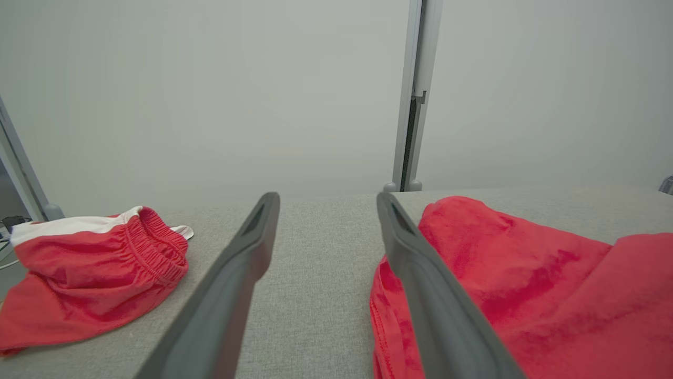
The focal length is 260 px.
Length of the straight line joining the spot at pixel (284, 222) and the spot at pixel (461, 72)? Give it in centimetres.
60.4 centimetres
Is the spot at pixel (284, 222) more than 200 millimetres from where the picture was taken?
Yes
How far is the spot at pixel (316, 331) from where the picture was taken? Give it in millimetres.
215 millimetres
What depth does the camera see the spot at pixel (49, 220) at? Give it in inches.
26.0 inches
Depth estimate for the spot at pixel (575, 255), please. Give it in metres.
0.261 metres
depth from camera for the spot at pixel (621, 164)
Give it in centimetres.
81.7 centimetres
